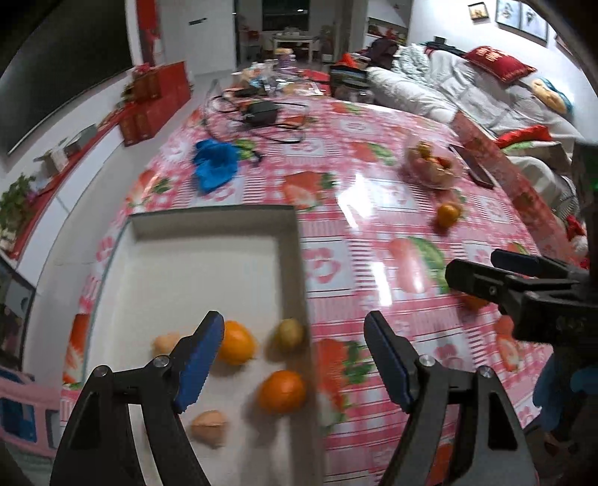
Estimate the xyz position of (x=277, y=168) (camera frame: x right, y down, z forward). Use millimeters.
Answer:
(-24, -132, 332)

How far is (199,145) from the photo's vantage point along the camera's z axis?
34.9 cm

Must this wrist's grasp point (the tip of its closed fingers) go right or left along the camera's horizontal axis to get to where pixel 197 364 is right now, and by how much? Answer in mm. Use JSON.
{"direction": "left", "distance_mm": 38}

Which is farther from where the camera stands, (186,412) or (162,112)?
(162,112)

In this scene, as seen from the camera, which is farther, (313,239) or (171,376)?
(313,239)

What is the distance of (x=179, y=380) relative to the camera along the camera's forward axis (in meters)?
0.065

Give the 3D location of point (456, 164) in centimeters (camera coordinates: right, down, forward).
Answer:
(30.3, -16.8, 32.1)

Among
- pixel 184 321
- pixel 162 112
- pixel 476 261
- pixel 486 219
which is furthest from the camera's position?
pixel 162 112

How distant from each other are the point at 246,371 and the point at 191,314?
0.074 meters

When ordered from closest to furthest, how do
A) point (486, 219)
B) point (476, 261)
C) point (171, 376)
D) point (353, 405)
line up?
point (171, 376), point (353, 405), point (476, 261), point (486, 219)

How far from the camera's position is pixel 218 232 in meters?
0.251

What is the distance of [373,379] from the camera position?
0.170 m

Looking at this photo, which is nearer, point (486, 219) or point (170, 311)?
point (170, 311)

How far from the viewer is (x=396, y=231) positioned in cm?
26.7

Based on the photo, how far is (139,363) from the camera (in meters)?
0.162

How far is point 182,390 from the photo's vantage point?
6.2cm

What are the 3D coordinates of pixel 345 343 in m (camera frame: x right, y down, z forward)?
(0.047, 0.079, 0.190)

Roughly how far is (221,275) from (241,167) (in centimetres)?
19.4

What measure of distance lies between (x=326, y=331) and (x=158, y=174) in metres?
0.337

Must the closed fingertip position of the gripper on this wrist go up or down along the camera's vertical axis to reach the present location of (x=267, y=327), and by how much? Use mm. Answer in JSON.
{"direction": "down", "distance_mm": 29}

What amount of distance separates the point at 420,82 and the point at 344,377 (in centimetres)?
263.5

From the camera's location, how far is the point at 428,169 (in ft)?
0.975

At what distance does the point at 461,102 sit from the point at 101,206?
2.777 metres

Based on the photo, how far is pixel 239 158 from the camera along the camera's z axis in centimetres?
34.9

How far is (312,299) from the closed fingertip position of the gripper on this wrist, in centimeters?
8.8

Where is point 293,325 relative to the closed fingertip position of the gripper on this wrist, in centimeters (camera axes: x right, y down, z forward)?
(0.0, 2.0, 4.3)

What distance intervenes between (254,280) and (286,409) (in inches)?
4.90
